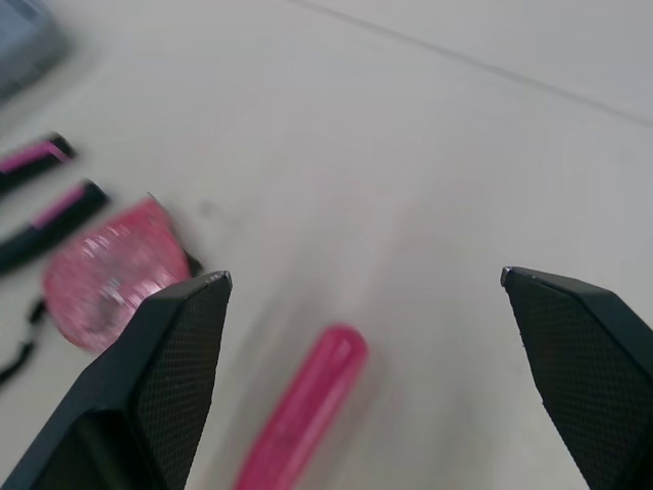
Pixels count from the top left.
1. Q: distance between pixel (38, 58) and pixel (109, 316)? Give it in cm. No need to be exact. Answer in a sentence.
The distance of pixel (38, 58) from pixel (109, 316) is about 18 cm.
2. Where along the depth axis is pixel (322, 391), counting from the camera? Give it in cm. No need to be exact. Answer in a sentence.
Measured from the camera, pixel (322, 391) is 14 cm away.
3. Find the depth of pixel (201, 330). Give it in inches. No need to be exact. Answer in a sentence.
From the lens, pixel (201, 330) is about 3 in away.
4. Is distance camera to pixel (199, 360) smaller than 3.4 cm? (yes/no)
No.
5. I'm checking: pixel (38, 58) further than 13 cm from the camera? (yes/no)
Yes.
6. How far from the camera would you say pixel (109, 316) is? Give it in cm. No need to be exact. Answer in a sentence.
Pixel (109, 316) has a depth from the camera of 16 cm.
